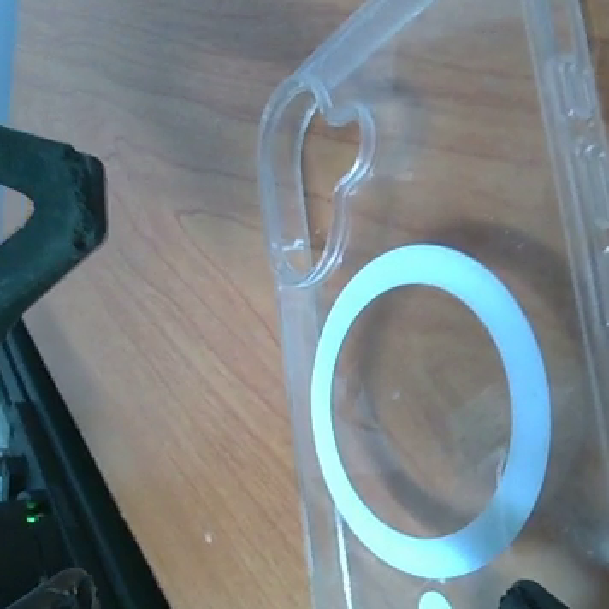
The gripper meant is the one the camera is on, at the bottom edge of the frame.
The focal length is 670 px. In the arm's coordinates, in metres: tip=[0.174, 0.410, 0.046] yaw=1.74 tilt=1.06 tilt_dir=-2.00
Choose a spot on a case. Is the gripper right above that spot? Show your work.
Case: pixel (474, 418)
Where the gripper would land: (476, 563)
Gap right in the image ≈ 0.000 m
Gap up in the image ≈ 0.024 m
Image right, in the arm's axes = (cos(yaw), sin(yaw)) = (cos(1.74), sin(1.74)) = (-0.168, 0.986)
Image up, in the arm's axes = (-sin(yaw), cos(yaw)) = (-0.986, -0.168)
Move = gap right * image right + gap up * image up = 0.000 * (-0.168, 0.986) + 0.024 * (-0.986, -0.168) = (-0.024, -0.004) m
Goal = tip + move = (0.174, 0.410) + (-0.024, -0.004) = (0.150, 0.406) m
Distance to move = sqrt((-0.024)^2 + (-0.004)^2) = 0.024 m
Lined up (within 0.02 m)? 0.024 >= 0.02, so no
